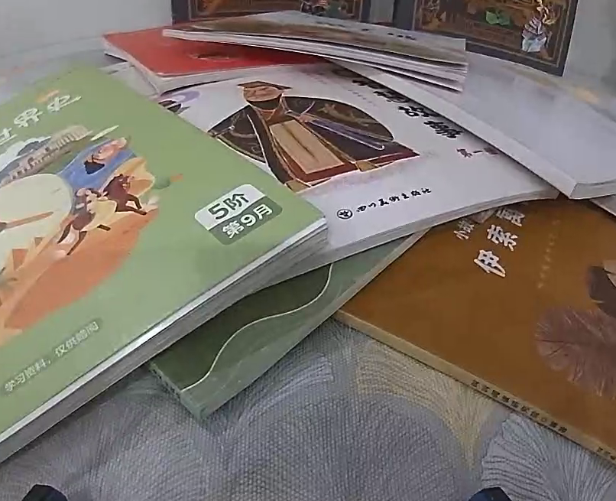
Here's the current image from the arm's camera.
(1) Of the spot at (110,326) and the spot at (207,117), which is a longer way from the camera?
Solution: The spot at (207,117).
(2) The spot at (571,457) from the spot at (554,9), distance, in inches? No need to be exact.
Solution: About 19 in.
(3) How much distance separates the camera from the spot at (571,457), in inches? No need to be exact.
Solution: About 4 in.
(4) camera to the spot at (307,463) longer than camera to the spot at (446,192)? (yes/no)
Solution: No.
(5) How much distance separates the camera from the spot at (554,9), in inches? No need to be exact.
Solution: About 16 in.
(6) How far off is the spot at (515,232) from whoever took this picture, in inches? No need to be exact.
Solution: About 7 in.
